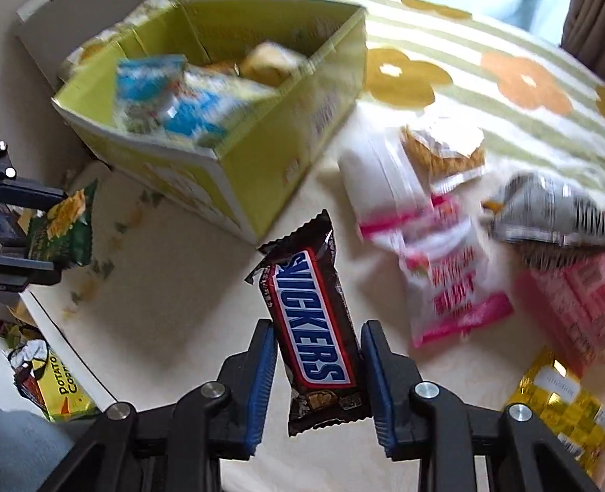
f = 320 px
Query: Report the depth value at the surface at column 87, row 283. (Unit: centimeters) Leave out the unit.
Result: 28.4
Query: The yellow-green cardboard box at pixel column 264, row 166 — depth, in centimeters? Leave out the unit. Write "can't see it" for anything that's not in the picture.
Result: 22.3
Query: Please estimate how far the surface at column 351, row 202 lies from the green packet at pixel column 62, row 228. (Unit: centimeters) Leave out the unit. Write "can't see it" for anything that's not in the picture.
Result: 21.8
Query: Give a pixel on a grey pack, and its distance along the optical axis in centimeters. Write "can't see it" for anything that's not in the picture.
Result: column 554, row 218, 17.0 centimetres
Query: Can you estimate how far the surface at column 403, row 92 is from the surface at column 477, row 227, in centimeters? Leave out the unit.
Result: 48.3
